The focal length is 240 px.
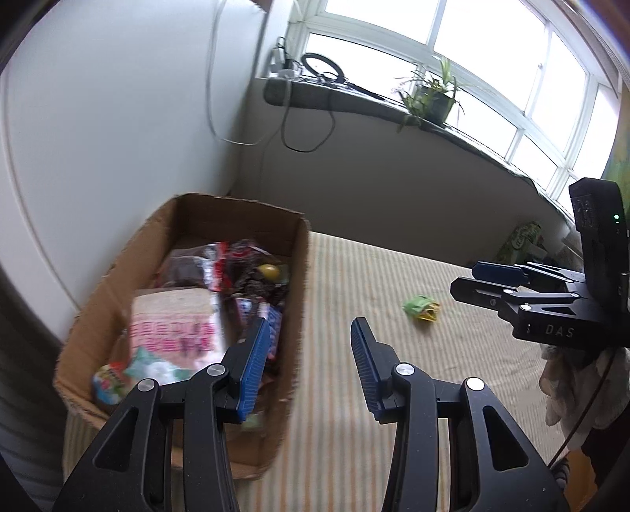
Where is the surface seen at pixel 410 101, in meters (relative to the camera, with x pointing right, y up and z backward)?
(0.264, 0.424, -0.497)

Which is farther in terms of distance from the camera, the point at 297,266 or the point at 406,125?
the point at 406,125

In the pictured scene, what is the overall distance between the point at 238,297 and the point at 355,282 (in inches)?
5.87

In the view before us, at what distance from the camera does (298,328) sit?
0.569 ft

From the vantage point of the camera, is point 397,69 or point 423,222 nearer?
point 423,222

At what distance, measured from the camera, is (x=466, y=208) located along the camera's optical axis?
2.355ft

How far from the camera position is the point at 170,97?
0.219m

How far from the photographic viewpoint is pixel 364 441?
0.163 meters

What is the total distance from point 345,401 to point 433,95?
0.738 meters

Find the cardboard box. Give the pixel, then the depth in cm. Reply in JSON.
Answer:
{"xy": [299, 299], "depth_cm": 19.6}

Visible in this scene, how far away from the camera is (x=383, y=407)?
0.062 meters

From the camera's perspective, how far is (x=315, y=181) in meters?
0.692

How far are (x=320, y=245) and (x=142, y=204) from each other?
24.7cm

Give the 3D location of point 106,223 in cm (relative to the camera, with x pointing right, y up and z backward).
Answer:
(-20.8, 3.9, -17.9)

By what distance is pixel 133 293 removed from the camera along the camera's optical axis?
0.637ft

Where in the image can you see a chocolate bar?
(272,327)

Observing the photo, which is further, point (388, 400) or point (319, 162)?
point (319, 162)

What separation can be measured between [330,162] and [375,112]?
0.196 metres

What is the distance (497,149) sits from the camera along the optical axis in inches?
46.91
